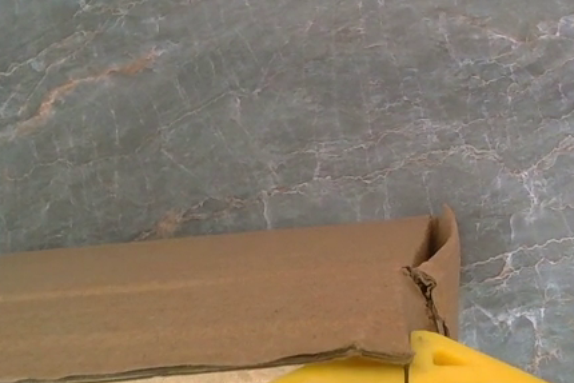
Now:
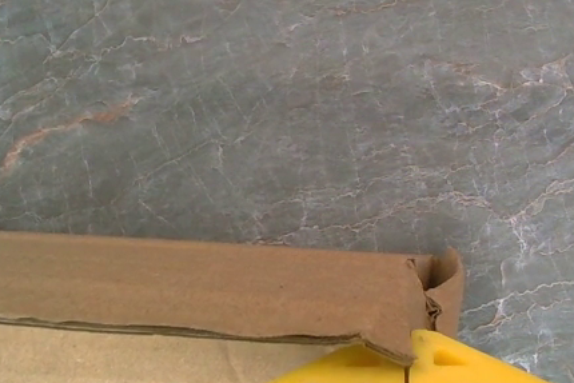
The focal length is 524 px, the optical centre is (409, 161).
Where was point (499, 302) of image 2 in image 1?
[508, 255]
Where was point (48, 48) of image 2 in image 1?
[78, 2]
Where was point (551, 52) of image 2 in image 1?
[570, 5]
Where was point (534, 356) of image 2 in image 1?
[541, 310]
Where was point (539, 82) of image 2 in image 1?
[556, 35]
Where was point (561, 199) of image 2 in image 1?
out of view
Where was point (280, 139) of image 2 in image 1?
[296, 91]
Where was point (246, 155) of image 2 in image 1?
[262, 106]
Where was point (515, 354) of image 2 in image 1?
[522, 307]
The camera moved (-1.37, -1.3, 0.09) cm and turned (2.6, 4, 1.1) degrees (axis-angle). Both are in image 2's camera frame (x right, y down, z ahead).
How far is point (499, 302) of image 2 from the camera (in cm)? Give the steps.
Match in image 1: (508, 255)
Lens distortion: small
Without the rotation = (508, 255) rotated by (-2.6, -4, -1.1) degrees = (473, 277)
Disparity in x = 473 − 499 = -26 px
Pixels from centre = 473 − 409 = 64 px
Depth = (focal length × move right − pixels from centre × move ahead) / disparity = (524 × (-1.37) − 64 × 0.09) / (-26) = (-717.88 − 5.76) / (-26) = -723.64 / (-26) = 27.8 cm
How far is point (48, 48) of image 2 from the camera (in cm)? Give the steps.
Match in image 1: (78, 2)
Lens distortion: small
Without the rotation = (78, 2) rotated by (-2.6, -4, -1.1) degrees = (26, 28)
Disparity in x = 26 − 48 = -22 px
Pixels from centre = 26 − 409 = -383 px
Depth = (focal length × move right − pixels from centre × move ahead) / disparity = (524 × (-1.37) − (-383) × 0.09) / (-22) = (-717.88 − (-34.47)) / (-22) = -683.41 / (-22) = 31.1 cm
